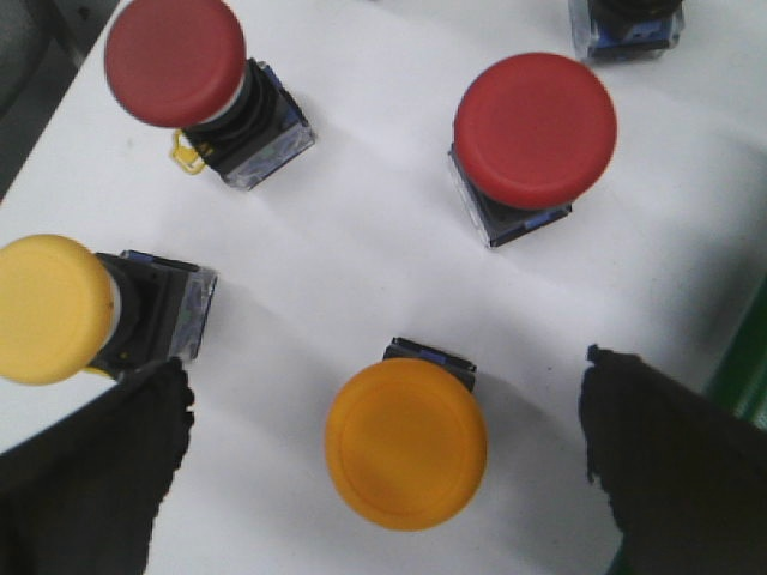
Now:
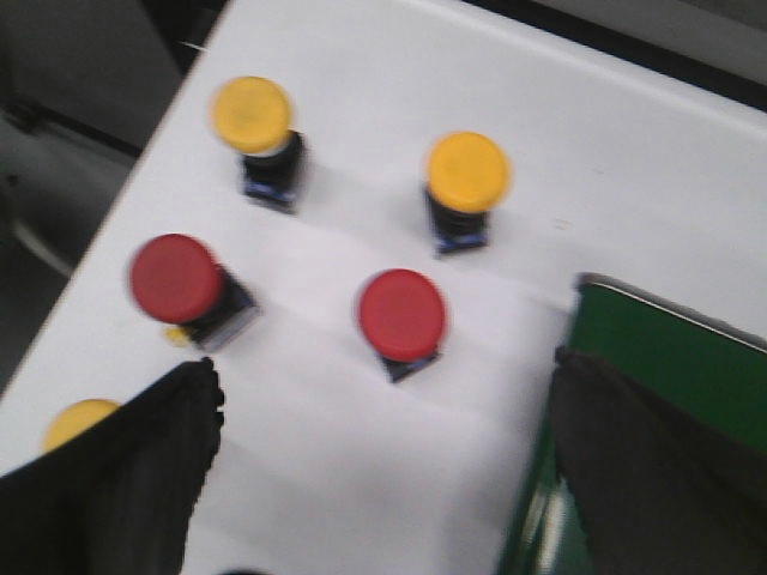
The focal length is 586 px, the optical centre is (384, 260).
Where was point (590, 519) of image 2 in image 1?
on the gripper
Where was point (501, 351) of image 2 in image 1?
[669, 214]
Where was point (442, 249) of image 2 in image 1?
[597, 50]
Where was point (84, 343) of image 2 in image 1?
[86, 165]
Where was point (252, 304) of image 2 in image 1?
[300, 123]
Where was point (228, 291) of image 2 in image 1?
[266, 97]
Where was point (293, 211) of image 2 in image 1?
out of view
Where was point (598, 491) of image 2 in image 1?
on the gripper
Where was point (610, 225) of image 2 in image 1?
out of view
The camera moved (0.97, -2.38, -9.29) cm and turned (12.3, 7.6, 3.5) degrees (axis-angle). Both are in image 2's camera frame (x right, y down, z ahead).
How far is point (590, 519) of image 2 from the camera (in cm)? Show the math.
Match in image 1: it moves with the camera, so can't triangulate
Depth ≈ 9.5 cm
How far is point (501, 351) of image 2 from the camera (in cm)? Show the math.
Match in image 1: (669, 214)
Lens distortion: small
Corrected for the turn = (669, 214) rotated by (-12.3, -7.6, -3.5) degrees = (579, 325)
Disparity in x = 579 − 501 = 78 px
Pixels from centre = 579 − 384 = 195 px
Depth = (focal length × move right − pixels from centre × move ahead) ÷ disparity = (586 × 0.97 − 195 × (-9.29)) ÷ 78 = (568.42 − (-1811.55)) ÷ 78 = 2379.97 ÷ 78 = 30.5 cm
